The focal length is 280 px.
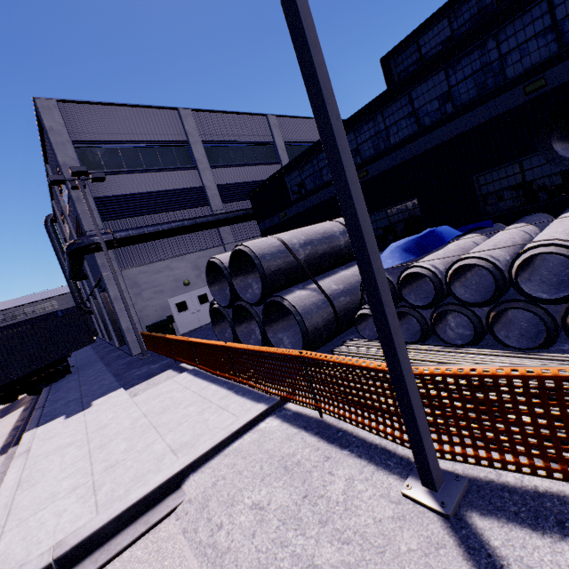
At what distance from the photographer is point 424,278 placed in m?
7.34

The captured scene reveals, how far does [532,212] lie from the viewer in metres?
8.87

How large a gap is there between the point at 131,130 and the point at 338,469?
21.7m

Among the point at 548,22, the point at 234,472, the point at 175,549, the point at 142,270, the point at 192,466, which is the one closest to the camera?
the point at 175,549

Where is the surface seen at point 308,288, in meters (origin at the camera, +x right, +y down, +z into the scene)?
(0.70, 0.12, 8.44)

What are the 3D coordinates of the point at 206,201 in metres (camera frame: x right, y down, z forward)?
(-5.69, -6.08, 20.81)

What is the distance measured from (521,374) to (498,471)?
1294mm

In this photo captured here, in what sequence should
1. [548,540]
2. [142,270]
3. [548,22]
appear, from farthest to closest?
[142,270] > [548,22] > [548,540]

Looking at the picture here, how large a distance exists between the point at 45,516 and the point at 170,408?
9.49 ft

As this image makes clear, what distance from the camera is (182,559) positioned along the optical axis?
11.2 feet

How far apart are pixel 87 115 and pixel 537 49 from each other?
829 inches

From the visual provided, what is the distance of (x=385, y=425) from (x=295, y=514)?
158 cm

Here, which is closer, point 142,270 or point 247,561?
point 247,561

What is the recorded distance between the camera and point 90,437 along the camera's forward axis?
7047 mm

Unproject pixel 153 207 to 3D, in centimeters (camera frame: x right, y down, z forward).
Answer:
(-855, -501, 1855)

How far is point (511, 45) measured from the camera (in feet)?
27.0

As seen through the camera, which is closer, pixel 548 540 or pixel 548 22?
pixel 548 540

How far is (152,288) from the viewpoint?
1797 centimetres

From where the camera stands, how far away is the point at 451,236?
8383 mm

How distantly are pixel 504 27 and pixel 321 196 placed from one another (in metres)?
8.51

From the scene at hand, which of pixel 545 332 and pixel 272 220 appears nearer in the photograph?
pixel 545 332

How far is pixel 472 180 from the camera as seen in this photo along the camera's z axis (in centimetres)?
980

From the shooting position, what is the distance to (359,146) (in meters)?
12.7
